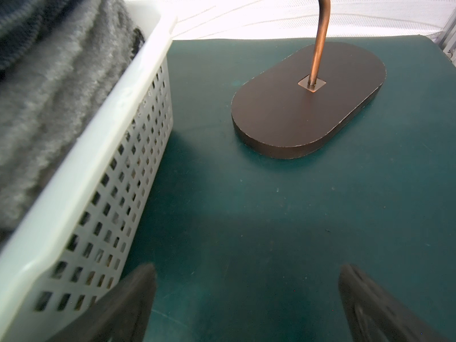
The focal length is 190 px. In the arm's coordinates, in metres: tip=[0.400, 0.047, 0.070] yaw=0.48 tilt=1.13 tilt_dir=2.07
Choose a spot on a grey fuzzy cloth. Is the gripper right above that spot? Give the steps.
Grey fuzzy cloth: at (25, 122)
Going straight down, the gripper lands at: (248, 297)
Gap right in the image: about -0.091 m
Gap up in the image: about 0.044 m
Image right, in the arm's axes = (cos(yaw), sin(yaw)) = (cos(0.48), sin(0.48)) = (0.887, 0.462)
Image up, in the arm's axes = (-sin(yaw), cos(yaw)) = (-0.462, 0.887)
Move = gap right * image right + gap up * image up = -0.091 * (0.887, 0.462) + 0.044 * (-0.462, 0.887) = (-0.101, -0.003) m
Target = tip + move = (0.400, 0.047) + (-0.101, -0.003) = (0.299, 0.044) m
Length of the move = sqrt((-0.101)^2 + (-0.003)^2) = 0.101 m
Lined up (within 0.02 m)? 0.101 >= 0.02, so no
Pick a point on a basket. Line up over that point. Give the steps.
Basket: at (22, 287)
Going straight down, the gripper lands at: (248, 297)
Gap right in the image: about -0.067 m
Gap up in the image: about -0.009 m, after correcting for the viewing angle (in raw pixels, the point is above the landing spot)
Image right, in the arm's axes = (cos(yaw), sin(yaw)) = (cos(0.48), sin(0.48)) = (0.887, 0.462)
Image up, in the arm's axes = (-sin(yaw), cos(yaw)) = (-0.462, 0.887)
Move = gap right * image right + gap up * image up = -0.067 * (0.887, 0.462) + (-0.009) * (-0.462, 0.887) = (-0.055, -0.039) m
Target = tip + move = (0.400, 0.047) + (-0.055, -0.039) = (0.345, 0.008) m
Length of the move = sqrt((-0.055)^2 + (-0.039)^2) = 0.067 m
Lined up before moving (within 0.02 m)? 0.067 >= 0.02, so no
